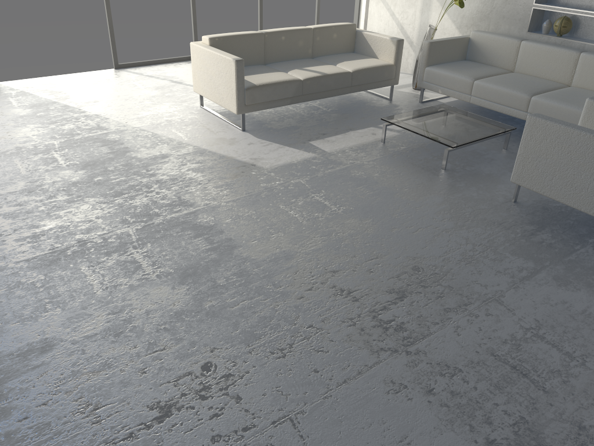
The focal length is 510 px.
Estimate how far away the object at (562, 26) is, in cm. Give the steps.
Opposite edges: (562, 16), (562, 35)
Actual span ≈ 18.0 cm
Span in the image = 35 - 16 = 19 px
Distance from the camera = focal length * actual span / span in the image = 510 * 18.0 / 19 = 483.2 cm
